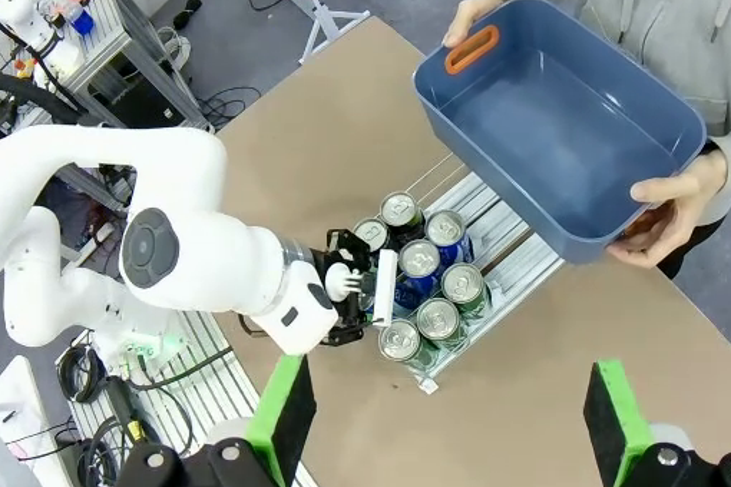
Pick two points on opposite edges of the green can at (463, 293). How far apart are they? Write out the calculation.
Actual size: about 4.9 cm
Endpoints: (452, 303), (483, 277)
Apparent size = sqrt((483 - 452)^2 + (303 - 277)^2) = 40 px
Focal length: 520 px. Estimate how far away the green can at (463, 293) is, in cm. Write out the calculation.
Depth = focal length * actual size / apparent size = 520 * 4.9 / 40 = 63.7 cm
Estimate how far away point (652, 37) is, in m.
0.548
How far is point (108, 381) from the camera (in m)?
0.912
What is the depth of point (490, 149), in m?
0.616
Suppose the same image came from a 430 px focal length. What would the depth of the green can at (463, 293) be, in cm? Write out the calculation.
Depth = focal length * actual size / apparent size = 430 * 4.9 / 40 = 52.7 cm
